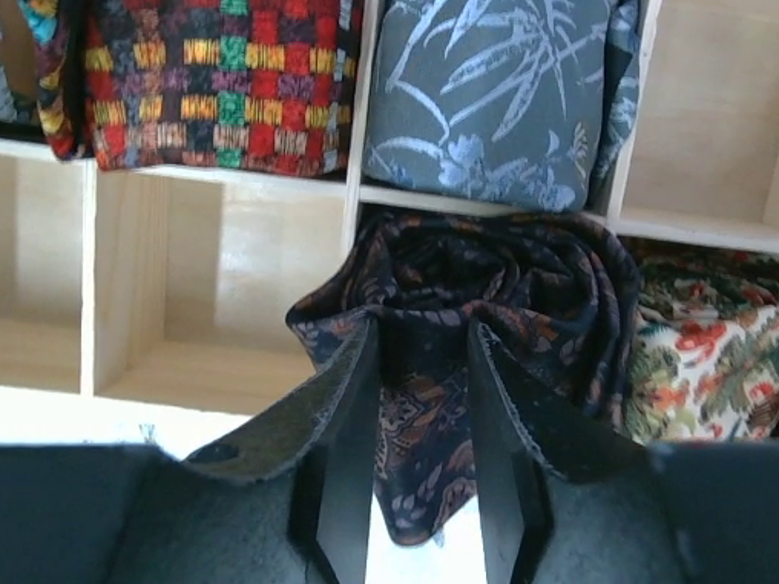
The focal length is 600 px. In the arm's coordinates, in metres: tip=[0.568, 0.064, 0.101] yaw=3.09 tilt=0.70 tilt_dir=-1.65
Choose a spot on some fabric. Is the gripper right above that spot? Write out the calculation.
Fabric: at (486, 103)
Spot straight below the gripper: (423, 338)
Error right in the image ≈ 0.016 m
Error up in the image ≈ 0.057 m
Image right, in the arm's axes = (cos(yaw), sin(yaw)) = (cos(3.09), sin(3.09)) = (-0.999, 0.052)
Image up, in the arm's axes = (-sin(yaw), cos(yaw)) = (-0.052, -0.999)
Move = error right × image right + error up × image up = 0.016 × (-0.999, 0.052) + 0.057 × (-0.052, -0.999) = (-0.019, -0.056) m
New position = tip + move = (0.568, 0.064) + (-0.019, -0.056) = (0.549, 0.008) m
Distance to move = √((-0.019)² + (-0.056)²) = 0.059 m
Lined up (within 0.02 m)? 0.059 ≥ 0.02, so no
